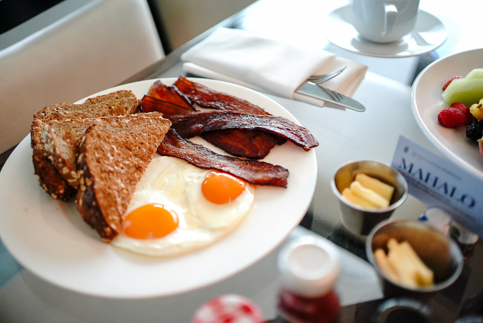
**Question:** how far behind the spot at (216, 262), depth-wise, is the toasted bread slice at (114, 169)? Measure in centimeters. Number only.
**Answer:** 6.1

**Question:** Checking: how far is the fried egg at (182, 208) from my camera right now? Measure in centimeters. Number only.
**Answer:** 40.9

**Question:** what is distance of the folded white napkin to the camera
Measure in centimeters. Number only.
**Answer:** 55.1

